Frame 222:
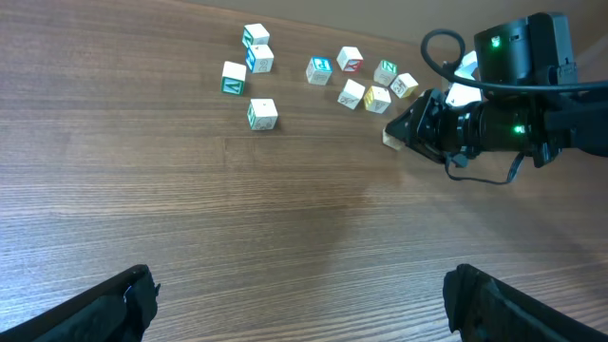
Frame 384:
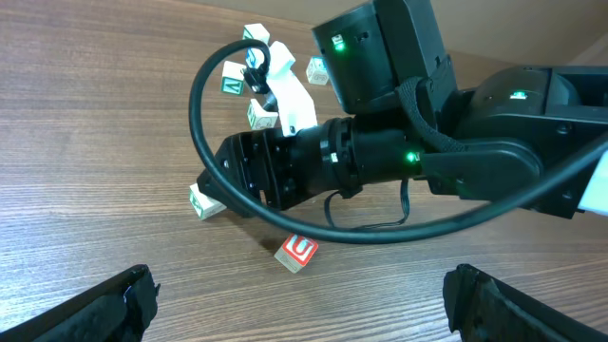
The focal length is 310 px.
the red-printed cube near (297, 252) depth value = 30.9 cm
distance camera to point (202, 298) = 28.5 cm
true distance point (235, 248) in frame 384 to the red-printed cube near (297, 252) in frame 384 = 6.6 cm
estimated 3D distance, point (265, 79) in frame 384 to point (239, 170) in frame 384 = 8.2 cm
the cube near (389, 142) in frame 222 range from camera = 47.6 cm
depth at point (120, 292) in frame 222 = 7.9 cm
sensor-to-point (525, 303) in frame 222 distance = 6.8 cm
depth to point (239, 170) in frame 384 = 23.5 cm
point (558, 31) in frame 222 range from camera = 25.4 cm
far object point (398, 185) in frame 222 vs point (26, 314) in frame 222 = Point (398, 185) in frame 222
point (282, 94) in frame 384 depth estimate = 25.3 cm
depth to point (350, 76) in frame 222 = 53.7 cm
